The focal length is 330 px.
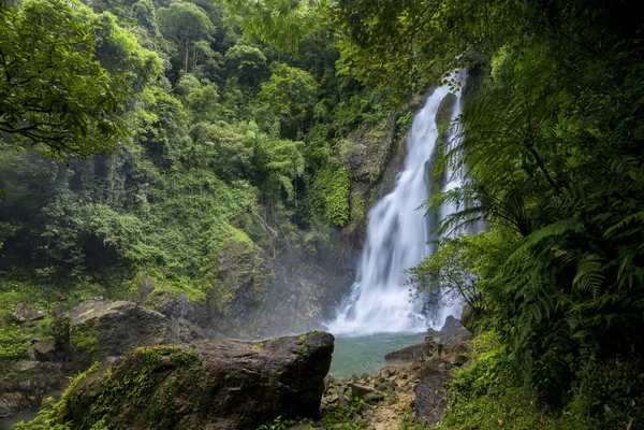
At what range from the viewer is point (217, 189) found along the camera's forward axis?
16281 mm

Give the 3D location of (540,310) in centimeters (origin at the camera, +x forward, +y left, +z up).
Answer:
(242, -159, -69)

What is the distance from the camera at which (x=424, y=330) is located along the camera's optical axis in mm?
13172

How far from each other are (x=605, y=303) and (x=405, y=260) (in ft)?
45.4

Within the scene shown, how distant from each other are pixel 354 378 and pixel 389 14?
6.28 metres

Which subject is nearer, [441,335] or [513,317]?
[513,317]

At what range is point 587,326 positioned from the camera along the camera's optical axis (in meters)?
2.14

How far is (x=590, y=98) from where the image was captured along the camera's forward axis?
94.7 inches

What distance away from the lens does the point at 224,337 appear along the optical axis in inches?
512

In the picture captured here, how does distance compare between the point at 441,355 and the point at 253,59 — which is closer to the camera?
the point at 441,355

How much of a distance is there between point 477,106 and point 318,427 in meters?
4.02

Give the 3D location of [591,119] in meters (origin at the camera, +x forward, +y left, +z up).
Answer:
(2.39, -1.94, 0.68)

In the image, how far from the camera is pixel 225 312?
44.3 ft

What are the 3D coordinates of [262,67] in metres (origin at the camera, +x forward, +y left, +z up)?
(22.64, 4.06, 10.06)

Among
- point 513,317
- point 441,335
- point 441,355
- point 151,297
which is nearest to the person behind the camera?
point 513,317

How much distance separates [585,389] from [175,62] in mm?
24409

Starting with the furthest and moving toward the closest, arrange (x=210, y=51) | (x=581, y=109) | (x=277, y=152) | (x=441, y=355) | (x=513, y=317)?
(x=210, y=51) > (x=277, y=152) > (x=441, y=355) > (x=513, y=317) > (x=581, y=109)

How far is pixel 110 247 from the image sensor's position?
12328 mm

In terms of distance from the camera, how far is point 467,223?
3.17 metres

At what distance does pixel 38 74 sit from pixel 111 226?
11.8 meters

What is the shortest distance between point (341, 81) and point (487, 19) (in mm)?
19683

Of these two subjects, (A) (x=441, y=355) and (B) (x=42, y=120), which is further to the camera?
(A) (x=441, y=355)

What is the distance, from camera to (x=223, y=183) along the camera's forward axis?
16609mm
